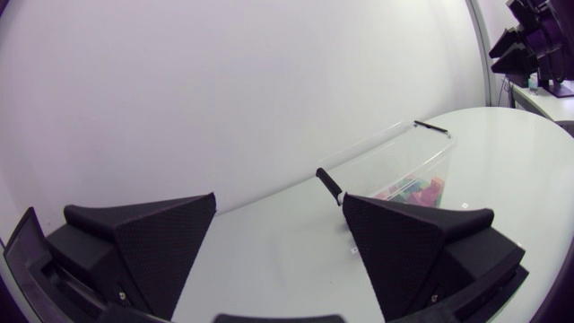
Is the spot at (201, 20) or the spot at (425, 191) the nearer one? Return JSON. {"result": "spot at (425, 191)"}
Is the container at (394, 161) or the spot at (166, 198) the nearer one? Return JSON. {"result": "container at (394, 161)"}
Is the spot at (375, 240) or the spot at (117, 171) the nearer one? Return JSON. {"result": "spot at (375, 240)"}
